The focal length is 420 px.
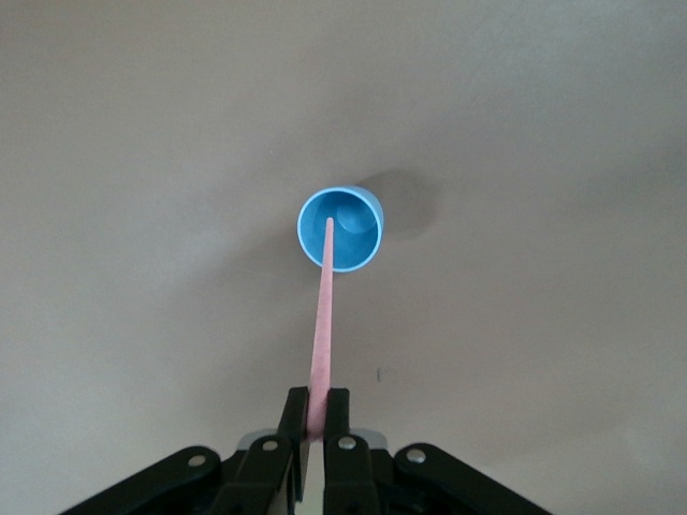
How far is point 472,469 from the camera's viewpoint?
103 millimetres

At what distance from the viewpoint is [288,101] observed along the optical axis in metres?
0.46

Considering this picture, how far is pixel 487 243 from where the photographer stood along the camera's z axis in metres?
0.46

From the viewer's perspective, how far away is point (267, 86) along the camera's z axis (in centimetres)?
46.1

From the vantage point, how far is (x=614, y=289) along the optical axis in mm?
447

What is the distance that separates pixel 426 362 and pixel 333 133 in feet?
0.97

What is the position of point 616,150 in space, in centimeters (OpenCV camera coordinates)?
(27.0, -10.8, 41.1)

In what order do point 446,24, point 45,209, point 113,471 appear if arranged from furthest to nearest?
point 113,471
point 45,209
point 446,24

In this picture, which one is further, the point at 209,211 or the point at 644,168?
the point at 209,211

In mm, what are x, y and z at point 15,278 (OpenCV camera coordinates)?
(-490, 28, 609)

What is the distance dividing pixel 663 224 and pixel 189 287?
55.5cm

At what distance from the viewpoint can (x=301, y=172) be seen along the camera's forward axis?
481mm

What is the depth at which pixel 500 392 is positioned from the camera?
1.661ft

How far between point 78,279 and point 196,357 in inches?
8.00

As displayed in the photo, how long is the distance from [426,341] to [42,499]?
759 millimetres

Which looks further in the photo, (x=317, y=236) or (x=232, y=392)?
(x=232, y=392)

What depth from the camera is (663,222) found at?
0.42m

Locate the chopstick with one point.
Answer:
[321, 322]
